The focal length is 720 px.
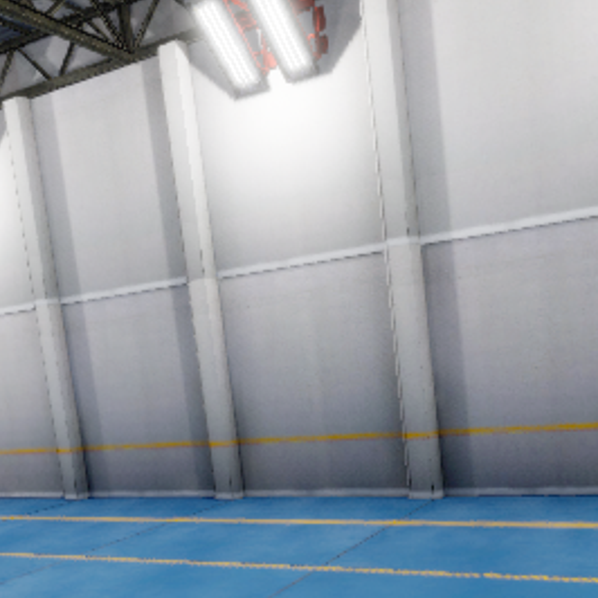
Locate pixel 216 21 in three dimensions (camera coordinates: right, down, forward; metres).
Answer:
(-1.13, -4.12, 12.43)

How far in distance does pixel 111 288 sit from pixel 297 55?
5790mm

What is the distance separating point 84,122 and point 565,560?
40.2 feet

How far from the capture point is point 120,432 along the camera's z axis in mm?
14907

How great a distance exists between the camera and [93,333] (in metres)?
15.3

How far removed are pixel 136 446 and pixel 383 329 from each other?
598cm

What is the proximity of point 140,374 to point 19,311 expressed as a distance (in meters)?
3.49

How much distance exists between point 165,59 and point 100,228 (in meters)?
3.38

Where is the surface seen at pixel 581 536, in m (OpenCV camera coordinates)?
(3.33, 2.79, 7.79)

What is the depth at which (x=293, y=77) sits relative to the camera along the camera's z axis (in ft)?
41.1

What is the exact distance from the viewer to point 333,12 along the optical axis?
1235 centimetres

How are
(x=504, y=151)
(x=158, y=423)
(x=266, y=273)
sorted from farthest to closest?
(x=158, y=423) > (x=266, y=273) > (x=504, y=151)

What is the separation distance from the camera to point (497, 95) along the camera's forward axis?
1082cm

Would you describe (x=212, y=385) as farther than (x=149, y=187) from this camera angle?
No

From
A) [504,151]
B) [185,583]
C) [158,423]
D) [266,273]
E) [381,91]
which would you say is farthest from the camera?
[158,423]

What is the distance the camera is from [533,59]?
10552 mm

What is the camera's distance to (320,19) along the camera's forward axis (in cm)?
1248

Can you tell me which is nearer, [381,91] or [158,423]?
[381,91]

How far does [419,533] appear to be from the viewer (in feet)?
29.2

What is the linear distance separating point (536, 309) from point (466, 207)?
187cm

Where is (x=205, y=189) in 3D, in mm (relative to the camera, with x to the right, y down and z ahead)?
(-1541, -1790, 13719)

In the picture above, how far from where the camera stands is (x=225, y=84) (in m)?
13.5

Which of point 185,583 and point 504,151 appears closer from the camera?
point 185,583
